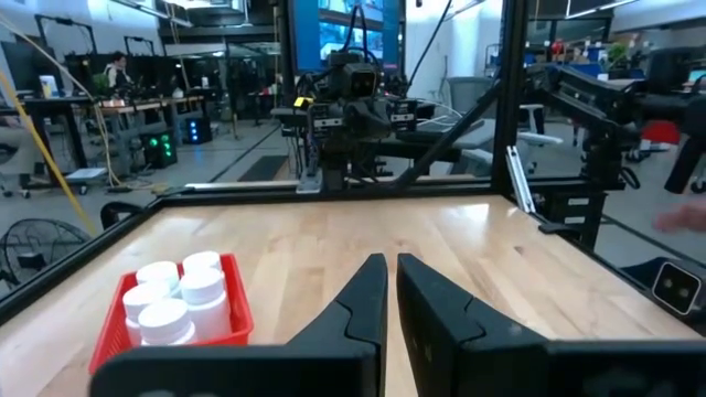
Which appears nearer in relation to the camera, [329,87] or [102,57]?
[329,87]

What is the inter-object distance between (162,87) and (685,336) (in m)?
4.928

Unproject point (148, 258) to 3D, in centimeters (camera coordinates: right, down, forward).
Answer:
(-30.9, 8.3, 52.7)

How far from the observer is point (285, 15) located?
1.073 m

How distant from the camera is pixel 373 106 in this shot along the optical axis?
550 mm

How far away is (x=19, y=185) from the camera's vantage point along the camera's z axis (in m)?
3.543

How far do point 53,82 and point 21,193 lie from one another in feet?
3.778

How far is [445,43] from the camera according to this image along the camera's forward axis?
351.0 cm

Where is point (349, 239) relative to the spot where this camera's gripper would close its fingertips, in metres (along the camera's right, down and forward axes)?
(-0.021, 0.040, 0.463)

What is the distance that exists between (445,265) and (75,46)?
494.7cm

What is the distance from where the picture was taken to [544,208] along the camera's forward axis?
2.570ft

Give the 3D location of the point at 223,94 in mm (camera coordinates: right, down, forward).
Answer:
(-1758, -1437, 4713)

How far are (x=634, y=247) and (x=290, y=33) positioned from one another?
2388 mm

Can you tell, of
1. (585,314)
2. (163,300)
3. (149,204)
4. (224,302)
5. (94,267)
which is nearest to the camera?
(163,300)

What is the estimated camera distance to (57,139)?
12.396 feet

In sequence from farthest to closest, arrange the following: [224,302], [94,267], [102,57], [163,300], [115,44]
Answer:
[115,44], [102,57], [94,267], [224,302], [163,300]

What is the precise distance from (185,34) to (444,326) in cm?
538.9

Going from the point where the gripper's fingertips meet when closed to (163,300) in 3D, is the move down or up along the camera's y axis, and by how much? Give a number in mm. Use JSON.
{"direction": "down", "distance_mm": 63}

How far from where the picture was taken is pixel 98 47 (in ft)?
13.293

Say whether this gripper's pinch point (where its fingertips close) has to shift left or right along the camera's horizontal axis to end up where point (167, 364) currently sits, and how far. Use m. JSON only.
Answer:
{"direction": "left", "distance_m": 0.028}

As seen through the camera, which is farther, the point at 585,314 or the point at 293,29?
the point at 293,29

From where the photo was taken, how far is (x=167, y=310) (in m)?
0.283

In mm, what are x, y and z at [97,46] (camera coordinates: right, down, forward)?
(-2964, -1788, 4050)

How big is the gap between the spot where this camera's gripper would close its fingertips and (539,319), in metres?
0.335

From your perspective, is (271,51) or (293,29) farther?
(271,51)

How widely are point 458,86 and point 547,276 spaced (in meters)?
1.746

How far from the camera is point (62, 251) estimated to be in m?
1.416
